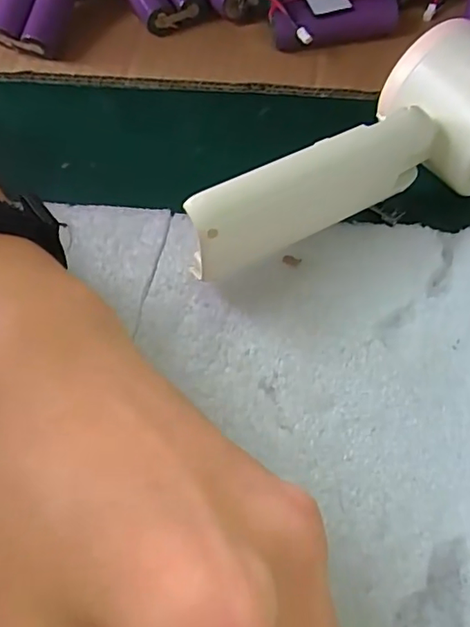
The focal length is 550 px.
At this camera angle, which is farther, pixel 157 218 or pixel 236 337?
pixel 157 218

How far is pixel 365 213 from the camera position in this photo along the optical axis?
23.0 cm

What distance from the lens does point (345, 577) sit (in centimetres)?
17.0

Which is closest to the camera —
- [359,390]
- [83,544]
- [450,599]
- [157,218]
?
[83,544]

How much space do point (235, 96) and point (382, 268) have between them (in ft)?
0.44

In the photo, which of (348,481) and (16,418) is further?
(348,481)

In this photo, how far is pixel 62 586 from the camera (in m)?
0.11

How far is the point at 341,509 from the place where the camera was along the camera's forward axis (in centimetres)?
17.9

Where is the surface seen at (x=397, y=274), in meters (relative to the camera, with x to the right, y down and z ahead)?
(0.065, -0.016, 0.216)

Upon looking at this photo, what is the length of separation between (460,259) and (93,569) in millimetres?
178

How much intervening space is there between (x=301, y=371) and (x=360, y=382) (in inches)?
0.84

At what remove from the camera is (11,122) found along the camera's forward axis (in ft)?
1.05

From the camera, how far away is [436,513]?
17.5cm

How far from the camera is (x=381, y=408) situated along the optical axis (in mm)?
191

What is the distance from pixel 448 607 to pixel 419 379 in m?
0.07

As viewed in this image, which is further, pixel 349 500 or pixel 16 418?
pixel 349 500

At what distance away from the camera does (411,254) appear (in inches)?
8.66

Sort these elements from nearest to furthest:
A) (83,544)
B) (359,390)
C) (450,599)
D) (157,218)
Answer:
(83,544), (450,599), (359,390), (157,218)

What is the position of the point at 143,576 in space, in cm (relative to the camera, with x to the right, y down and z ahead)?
(-1.7, 4.9, 10.5)

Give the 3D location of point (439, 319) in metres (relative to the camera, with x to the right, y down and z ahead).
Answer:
(0.078, 0.002, 0.205)

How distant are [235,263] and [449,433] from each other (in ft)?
0.31

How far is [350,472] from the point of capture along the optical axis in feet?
0.60

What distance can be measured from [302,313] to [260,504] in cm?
10.3
